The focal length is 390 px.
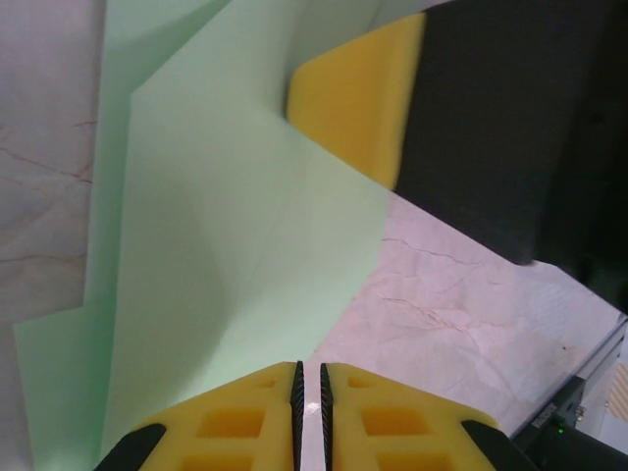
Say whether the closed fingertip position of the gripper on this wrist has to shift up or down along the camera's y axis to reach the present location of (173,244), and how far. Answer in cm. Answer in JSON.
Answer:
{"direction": "up", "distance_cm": 3.3}

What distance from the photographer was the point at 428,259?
6.70 inches

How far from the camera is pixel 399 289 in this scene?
0.528 feet

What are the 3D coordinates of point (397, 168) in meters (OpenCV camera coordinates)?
(0.018, -0.014, 0.079)

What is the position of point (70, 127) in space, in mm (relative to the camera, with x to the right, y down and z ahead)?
(-47, -22, 75)

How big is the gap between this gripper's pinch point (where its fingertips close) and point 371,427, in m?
0.026

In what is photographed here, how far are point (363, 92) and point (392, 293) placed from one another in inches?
3.81

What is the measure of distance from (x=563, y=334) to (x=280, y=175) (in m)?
0.348

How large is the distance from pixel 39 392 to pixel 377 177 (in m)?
0.086

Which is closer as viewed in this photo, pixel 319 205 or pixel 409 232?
pixel 319 205

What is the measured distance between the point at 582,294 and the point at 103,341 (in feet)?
1.329

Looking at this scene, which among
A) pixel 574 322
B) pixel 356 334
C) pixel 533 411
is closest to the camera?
pixel 356 334

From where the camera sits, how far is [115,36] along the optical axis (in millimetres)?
77

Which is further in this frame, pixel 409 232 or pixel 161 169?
pixel 409 232

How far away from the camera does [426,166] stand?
7.6 centimetres

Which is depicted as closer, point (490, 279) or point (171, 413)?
point (171, 413)

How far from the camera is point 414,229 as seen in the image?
15.8 cm

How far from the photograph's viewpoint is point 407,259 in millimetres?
160

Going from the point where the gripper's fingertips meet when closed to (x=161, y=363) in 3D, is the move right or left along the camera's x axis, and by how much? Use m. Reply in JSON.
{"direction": "left", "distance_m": 0.039}

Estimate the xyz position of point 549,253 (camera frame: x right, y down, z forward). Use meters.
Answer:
(0.049, 0.003, 0.078)

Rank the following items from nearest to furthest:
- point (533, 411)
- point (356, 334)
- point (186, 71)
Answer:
point (186, 71)
point (356, 334)
point (533, 411)

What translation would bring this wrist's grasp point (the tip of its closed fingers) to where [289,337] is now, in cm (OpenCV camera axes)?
(-0.7, -0.2, 3.3)

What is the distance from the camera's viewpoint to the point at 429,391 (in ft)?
0.649

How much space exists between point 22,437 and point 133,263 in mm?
43

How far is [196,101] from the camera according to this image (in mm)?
90

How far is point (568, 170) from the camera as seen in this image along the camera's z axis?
70 millimetres
